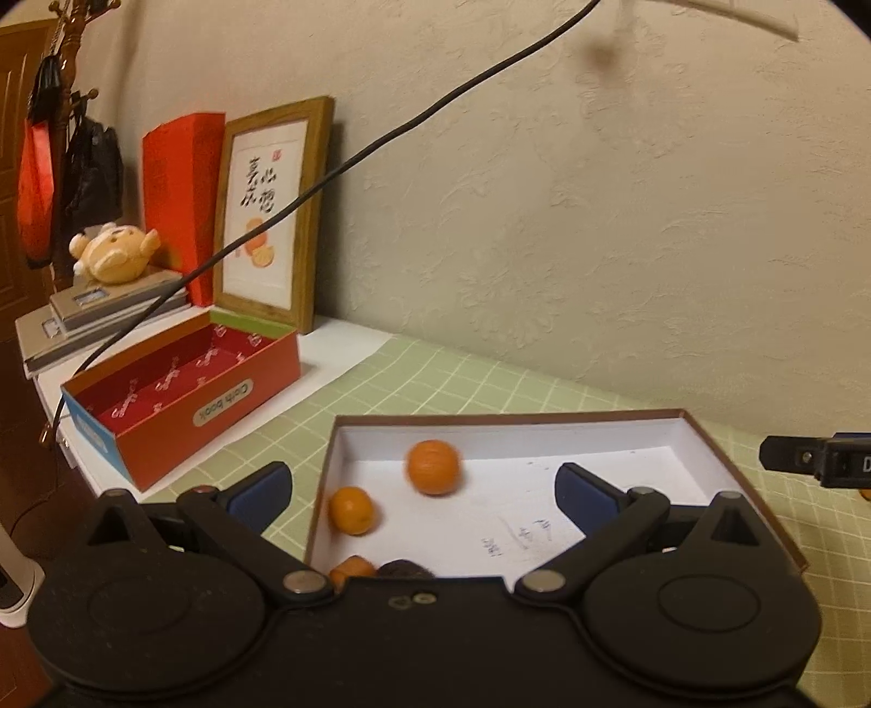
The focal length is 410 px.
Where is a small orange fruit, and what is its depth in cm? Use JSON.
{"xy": [434, 461], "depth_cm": 28.9}
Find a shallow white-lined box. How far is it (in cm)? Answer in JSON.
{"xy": [503, 524], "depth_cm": 27.5}
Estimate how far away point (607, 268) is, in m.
0.417
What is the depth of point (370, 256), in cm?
56.7
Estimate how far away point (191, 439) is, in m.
0.317
